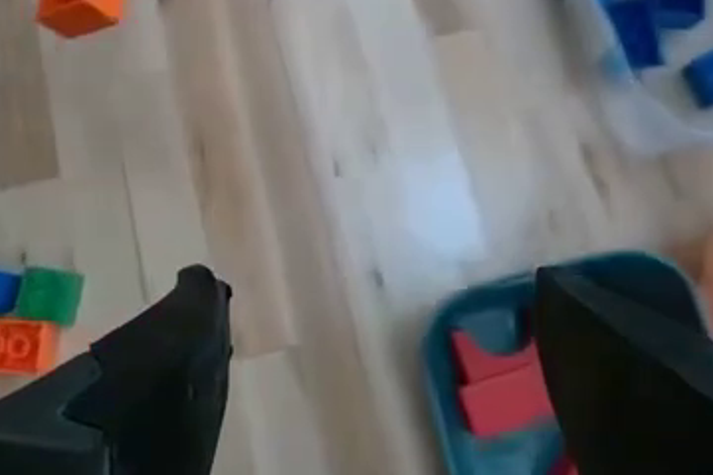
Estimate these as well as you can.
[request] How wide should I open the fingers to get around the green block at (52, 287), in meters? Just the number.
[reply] 0.036
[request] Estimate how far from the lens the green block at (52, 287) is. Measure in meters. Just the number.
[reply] 0.399
